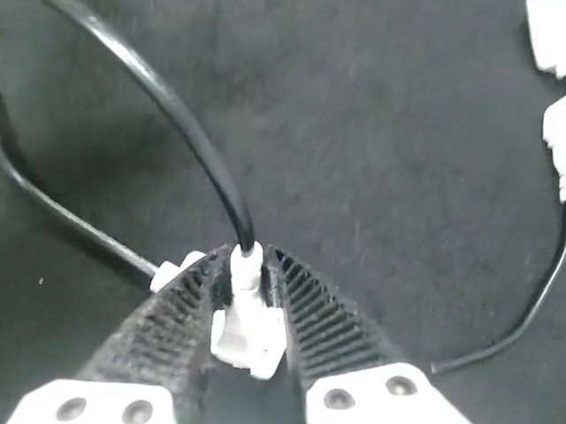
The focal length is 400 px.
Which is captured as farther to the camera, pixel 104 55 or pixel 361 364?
pixel 104 55

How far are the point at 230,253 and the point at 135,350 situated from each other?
48 mm

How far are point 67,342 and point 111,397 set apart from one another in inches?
3.93

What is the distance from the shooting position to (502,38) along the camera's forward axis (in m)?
0.251

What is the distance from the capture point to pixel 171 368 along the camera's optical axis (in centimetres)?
8.4

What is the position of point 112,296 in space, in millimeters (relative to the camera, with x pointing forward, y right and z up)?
(165, -68, -37)

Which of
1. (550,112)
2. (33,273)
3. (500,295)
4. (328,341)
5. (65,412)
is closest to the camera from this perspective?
(65,412)

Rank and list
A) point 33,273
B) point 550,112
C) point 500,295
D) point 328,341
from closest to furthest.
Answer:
point 328,341 < point 33,273 < point 500,295 < point 550,112

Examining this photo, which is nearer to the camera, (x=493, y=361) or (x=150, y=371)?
(x=150, y=371)

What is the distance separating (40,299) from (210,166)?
4.12 inches

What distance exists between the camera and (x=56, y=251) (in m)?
0.168

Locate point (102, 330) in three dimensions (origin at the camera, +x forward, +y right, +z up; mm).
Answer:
(160, -70, -49)

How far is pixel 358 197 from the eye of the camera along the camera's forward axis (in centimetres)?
19.8

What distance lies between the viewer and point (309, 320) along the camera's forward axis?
0.328ft

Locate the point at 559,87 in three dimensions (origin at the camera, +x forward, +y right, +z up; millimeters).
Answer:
(244, 171, 73)

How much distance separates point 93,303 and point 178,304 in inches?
3.11

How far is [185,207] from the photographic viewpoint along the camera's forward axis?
183mm

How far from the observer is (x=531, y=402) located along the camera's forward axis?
0.575 feet

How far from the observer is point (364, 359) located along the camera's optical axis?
8.7 cm

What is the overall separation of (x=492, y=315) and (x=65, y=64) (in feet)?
0.778

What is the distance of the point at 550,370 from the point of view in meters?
0.181

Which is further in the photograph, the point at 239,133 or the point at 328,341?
the point at 239,133

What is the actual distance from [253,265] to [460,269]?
0.115 metres
